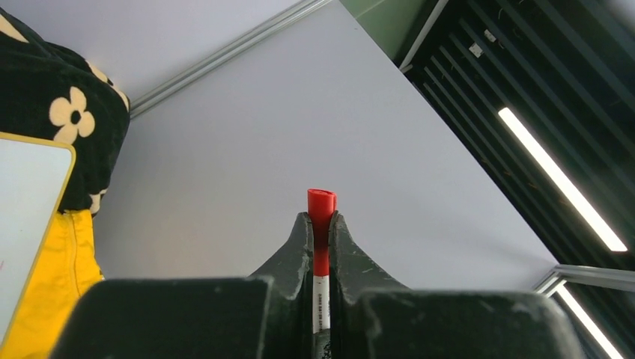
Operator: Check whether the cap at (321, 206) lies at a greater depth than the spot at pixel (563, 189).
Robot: Nope
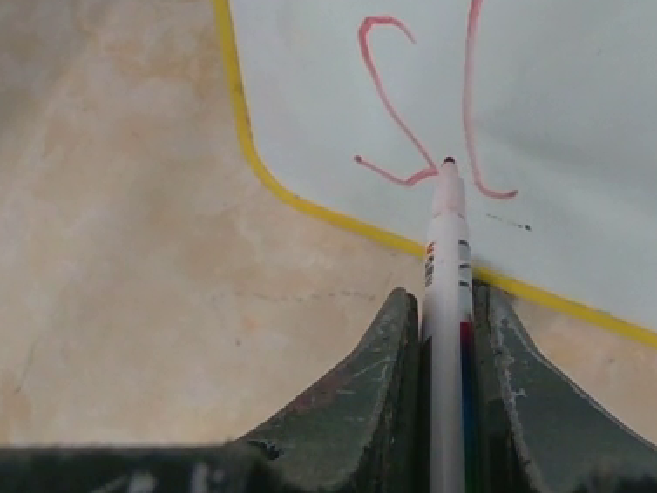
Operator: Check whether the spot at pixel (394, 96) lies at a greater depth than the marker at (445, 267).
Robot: Yep
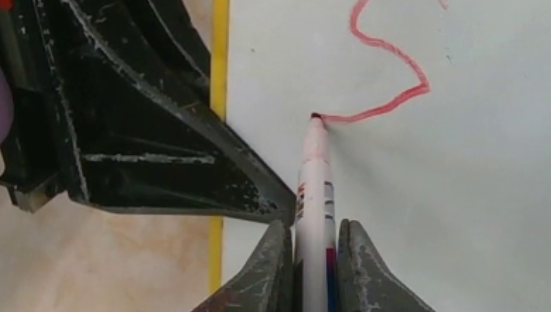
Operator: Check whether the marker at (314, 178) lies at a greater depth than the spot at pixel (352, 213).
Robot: Nope
